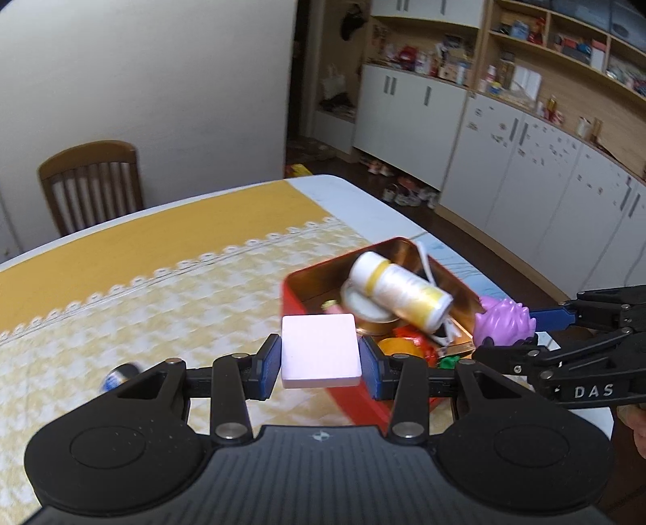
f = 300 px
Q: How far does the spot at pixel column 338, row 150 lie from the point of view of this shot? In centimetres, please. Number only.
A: 277.8
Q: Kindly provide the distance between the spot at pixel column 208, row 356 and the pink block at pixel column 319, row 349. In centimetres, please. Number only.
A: 19.1
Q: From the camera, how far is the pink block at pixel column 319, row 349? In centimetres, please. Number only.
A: 14.6
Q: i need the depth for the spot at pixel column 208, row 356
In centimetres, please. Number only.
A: 29.0
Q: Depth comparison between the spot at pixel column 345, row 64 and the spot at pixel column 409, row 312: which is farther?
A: spot at pixel column 345, row 64
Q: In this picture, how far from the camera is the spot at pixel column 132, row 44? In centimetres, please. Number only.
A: 66.8
